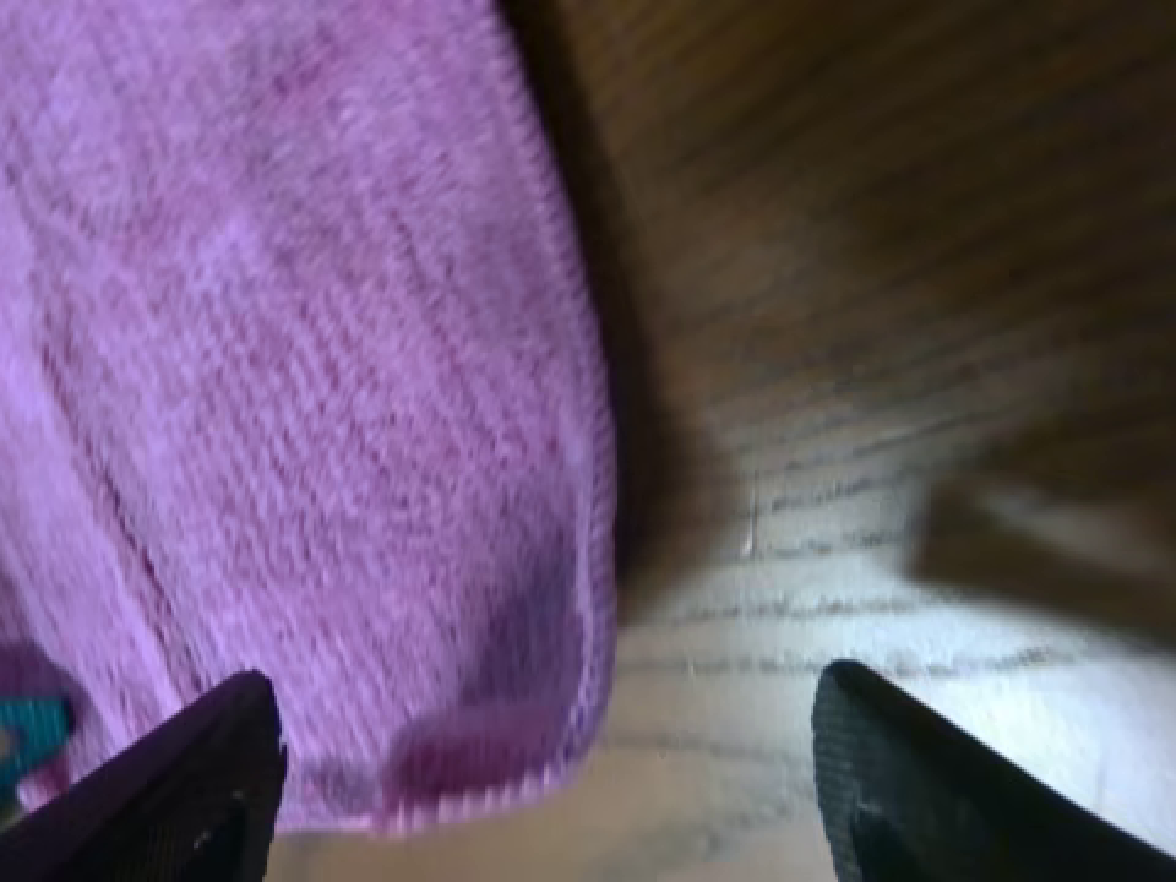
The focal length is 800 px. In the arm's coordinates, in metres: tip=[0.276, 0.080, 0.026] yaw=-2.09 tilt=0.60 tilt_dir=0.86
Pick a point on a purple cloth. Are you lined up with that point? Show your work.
Purple cloth: pixel (182, 216)
Where the gripper would land if lowered vertically: (684, 580)
Error right in the image ≈ -0.121 m
Error up in the image ≈ 0.053 m
Image right, in the arm's axes = (cos(yaw), sin(yaw)) = (cos(-2.09), sin(-2.09)) = (-0.496, -0.868)
Image up, in the arm's axes = (-sin(yaw), cos(yaw)) = (0.868, -0.496)
Move = error right × image right + error up × image up = -0.121 × (-0.496, -0.868) + 0.053 × (0.868, -0.496) = (0.106, 0.079) m
Target = tip + move = (0.276, 0.080) + (0.106, 0.079) = (0.382, 0.159) m
Length of the move = √(0.106² + 0.079²) = 0.132 m
Lined up (within 0.02 m)? 0.132 ≥ 0.02, so no
